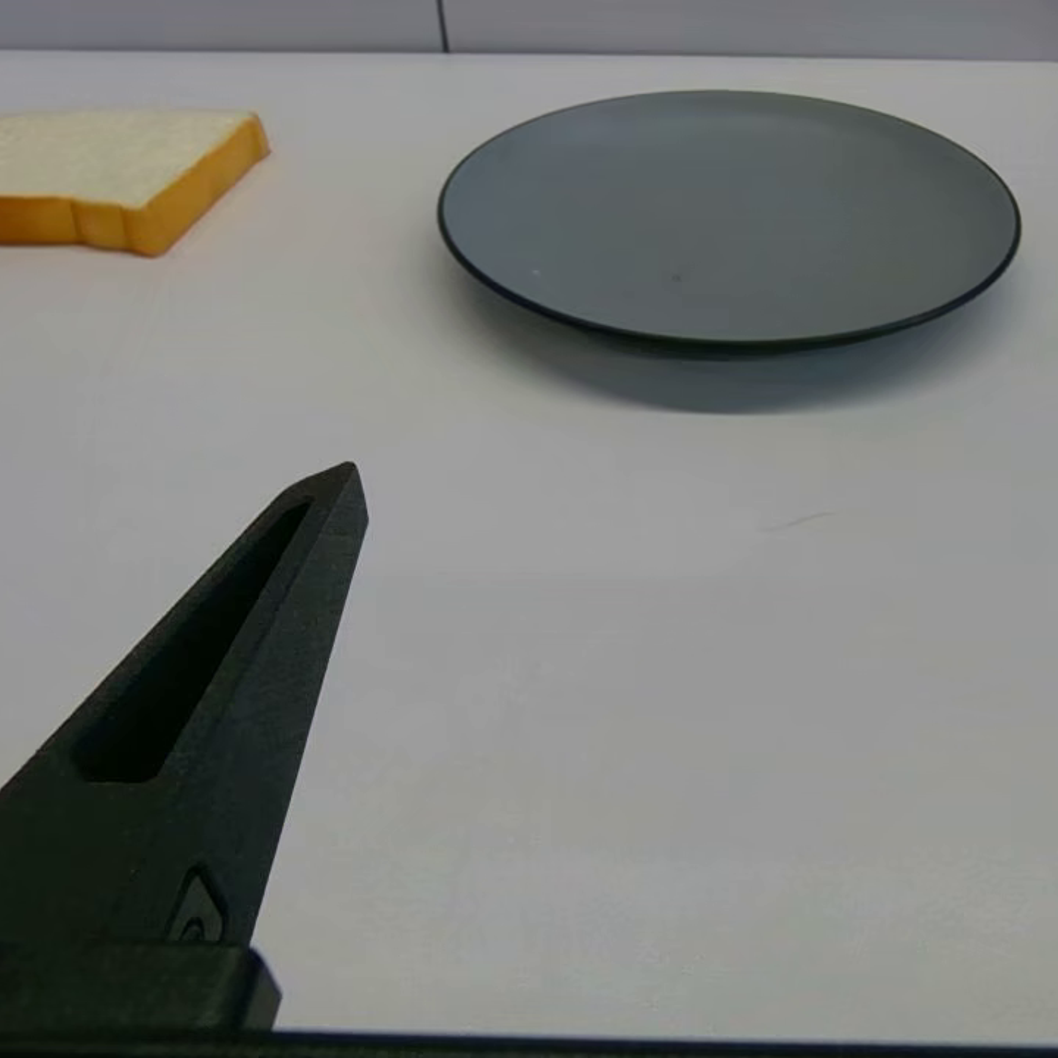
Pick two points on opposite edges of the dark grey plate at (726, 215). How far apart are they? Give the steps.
Real size ≈ 23.9 cm
Edges: (442, 194), (1017, 246)
Size in the image = √((1017 − 442)² + (246 − 194)²) = 577 px
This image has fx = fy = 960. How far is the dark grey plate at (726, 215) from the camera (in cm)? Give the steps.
Distance = focal length × real size / size in the image = 960 × 23.9 / 577 = 39.8 cm
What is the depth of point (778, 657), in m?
0.269
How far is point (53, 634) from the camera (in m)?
0.280
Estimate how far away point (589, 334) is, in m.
0.340
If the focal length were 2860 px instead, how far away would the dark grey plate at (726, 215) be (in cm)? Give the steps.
Distance = focal length × real size / size in the image = 2860 × 23.9 / 577 = 118.5 cm
